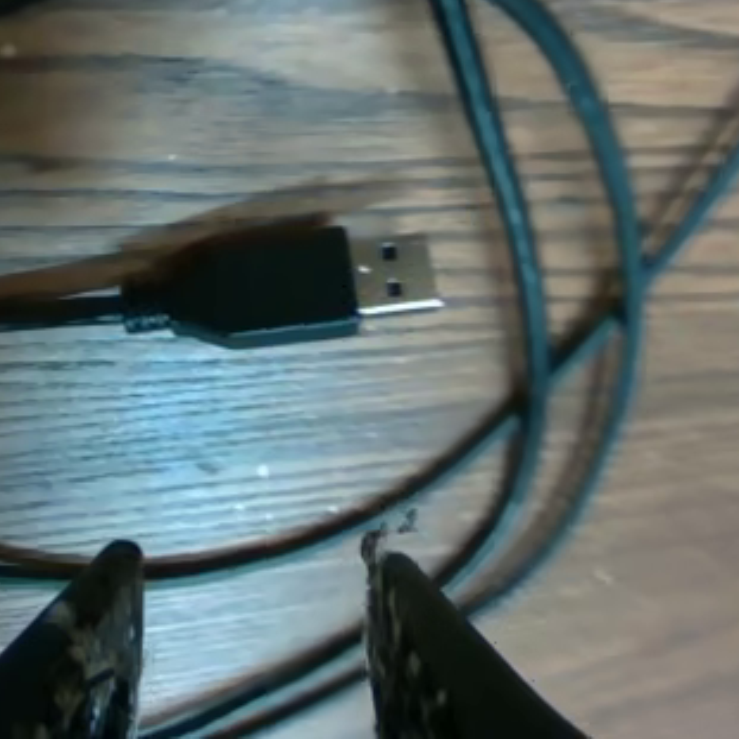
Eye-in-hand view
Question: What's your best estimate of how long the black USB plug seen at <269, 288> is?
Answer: 51 millimeters or so.

